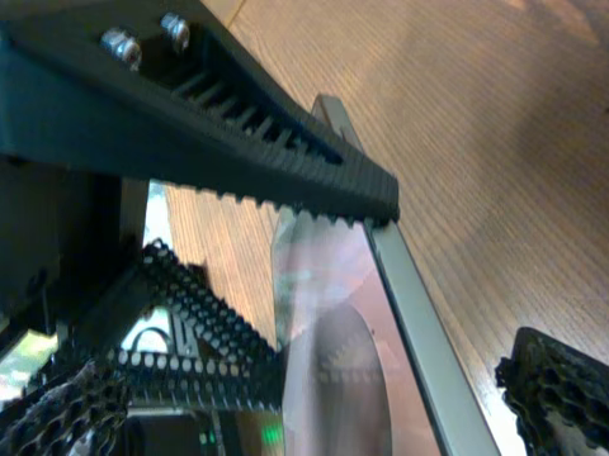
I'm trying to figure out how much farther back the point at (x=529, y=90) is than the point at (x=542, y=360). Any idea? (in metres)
0.170
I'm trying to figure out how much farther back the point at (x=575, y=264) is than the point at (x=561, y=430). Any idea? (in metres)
0.129
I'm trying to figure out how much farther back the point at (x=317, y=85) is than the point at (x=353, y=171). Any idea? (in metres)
0.323
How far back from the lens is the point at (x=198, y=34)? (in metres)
0.092
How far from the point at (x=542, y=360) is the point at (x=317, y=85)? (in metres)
0.379
